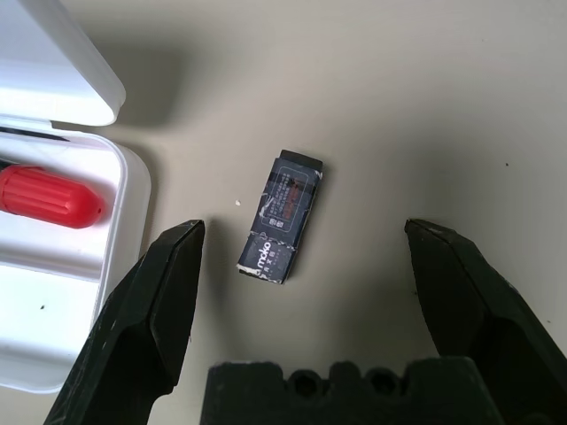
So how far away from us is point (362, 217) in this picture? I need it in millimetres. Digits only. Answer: 120
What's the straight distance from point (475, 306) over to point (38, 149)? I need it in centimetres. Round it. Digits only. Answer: 15
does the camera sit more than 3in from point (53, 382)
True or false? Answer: true
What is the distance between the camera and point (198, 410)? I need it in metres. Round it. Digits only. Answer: 0.12
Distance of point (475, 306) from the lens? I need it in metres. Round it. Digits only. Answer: 0.08
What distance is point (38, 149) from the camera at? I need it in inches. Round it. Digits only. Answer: 5
